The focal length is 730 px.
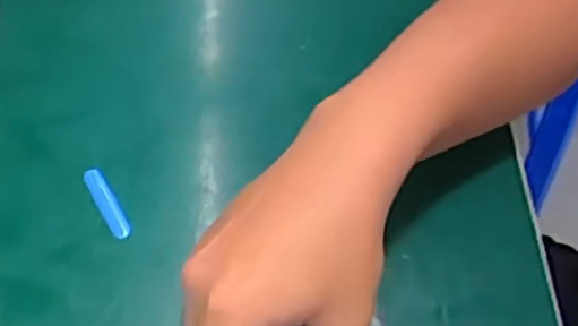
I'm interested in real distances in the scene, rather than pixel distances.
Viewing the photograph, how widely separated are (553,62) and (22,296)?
31.6 centimetres

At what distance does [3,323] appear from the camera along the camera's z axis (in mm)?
383

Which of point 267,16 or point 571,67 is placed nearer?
point 571,67

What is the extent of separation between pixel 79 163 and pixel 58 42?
0.107m

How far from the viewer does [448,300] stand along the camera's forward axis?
407 mm

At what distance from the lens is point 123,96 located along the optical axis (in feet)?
1.581

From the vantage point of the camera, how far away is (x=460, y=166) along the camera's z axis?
0.454 meters

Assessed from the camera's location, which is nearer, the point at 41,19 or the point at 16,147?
the point at 16,147

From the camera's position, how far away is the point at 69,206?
42.7 cm

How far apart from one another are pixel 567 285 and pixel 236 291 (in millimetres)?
400

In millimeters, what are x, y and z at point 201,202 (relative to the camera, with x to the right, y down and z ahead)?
(-52, 23, 434)

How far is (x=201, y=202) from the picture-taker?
1.425ft

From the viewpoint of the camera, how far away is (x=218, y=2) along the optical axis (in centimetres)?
53.0

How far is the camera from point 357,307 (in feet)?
1.058

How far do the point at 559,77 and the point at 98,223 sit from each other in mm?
274

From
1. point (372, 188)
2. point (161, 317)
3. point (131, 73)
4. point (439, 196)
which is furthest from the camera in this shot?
point (131, 73)

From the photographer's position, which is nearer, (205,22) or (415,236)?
(415,236)

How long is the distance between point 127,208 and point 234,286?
0.480 feet

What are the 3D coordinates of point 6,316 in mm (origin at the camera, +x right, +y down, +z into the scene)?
(-152, 83, 385)

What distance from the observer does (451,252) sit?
42.6 centimetres

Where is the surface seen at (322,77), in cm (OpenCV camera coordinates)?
(2.3, -5.7, 50.0)

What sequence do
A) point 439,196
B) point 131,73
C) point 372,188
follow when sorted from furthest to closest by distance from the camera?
point 131,73 → point 439,196 → point 372,188

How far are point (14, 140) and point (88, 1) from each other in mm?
130
